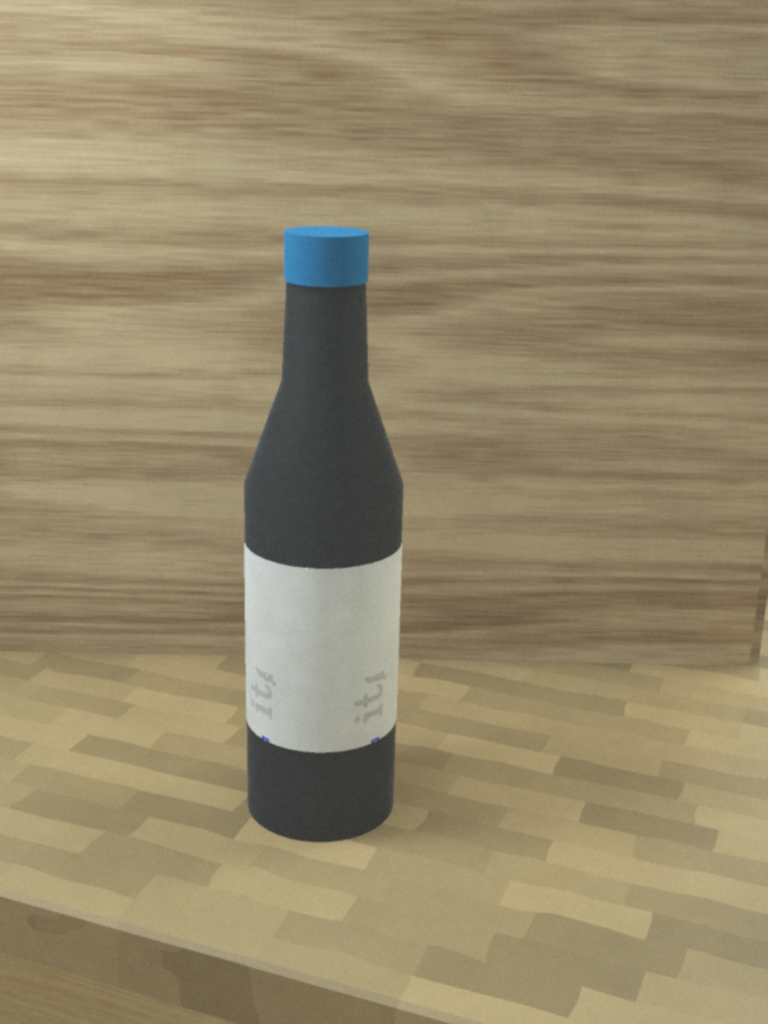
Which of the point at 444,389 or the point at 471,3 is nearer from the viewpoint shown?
the point at 471,3

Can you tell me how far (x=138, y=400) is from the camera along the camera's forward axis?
60.8 centimetres

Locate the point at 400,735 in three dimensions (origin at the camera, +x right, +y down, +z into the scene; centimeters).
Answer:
(0.7, 10.1, 58.1)

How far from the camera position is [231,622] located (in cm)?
64.6

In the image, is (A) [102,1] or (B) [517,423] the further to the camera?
(B) [517,423]

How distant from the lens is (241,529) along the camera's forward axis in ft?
2.066

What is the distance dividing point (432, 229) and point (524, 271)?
0.047 metres

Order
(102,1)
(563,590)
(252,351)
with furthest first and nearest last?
(563,590)
(252,351)
(102,1)

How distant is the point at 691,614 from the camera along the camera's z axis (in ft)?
2.122

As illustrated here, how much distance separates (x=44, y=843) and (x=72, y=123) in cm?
30.8

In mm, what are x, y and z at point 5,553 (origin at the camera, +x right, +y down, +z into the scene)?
(-187, 20, 633)

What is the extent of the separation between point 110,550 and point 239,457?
0.081 m

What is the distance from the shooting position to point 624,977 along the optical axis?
0.431 metres

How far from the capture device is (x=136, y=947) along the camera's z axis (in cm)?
45.0

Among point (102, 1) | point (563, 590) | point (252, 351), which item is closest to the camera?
point (102, 1)

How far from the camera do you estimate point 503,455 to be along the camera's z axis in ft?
2.028

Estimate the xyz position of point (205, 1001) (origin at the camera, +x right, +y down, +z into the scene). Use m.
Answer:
(-0.062, 0.170, 0.446)

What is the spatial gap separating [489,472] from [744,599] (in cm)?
14.6

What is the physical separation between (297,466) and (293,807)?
5.40 inches

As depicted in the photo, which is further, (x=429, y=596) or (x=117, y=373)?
(x=429, y=596)

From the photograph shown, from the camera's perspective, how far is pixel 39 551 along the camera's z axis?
0.633 m

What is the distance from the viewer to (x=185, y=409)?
1.999 ft

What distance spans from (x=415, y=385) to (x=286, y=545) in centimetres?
16.9
